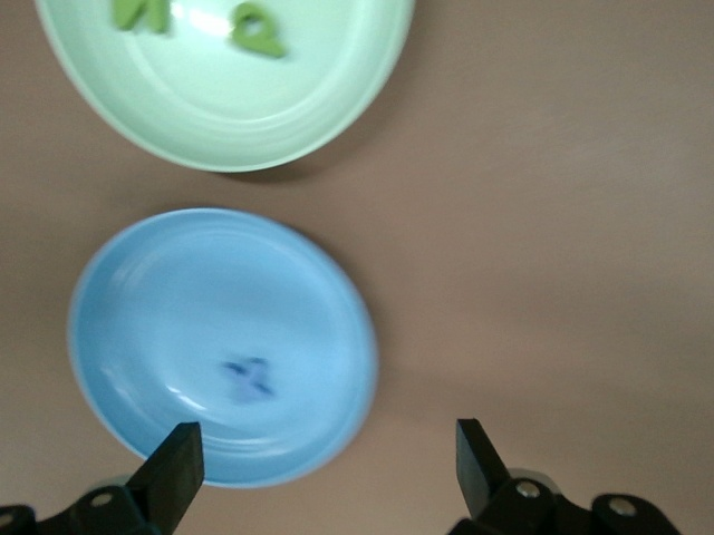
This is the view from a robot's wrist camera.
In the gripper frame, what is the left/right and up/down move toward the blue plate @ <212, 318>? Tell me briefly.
8.9 cm left and 1.1 cm up.

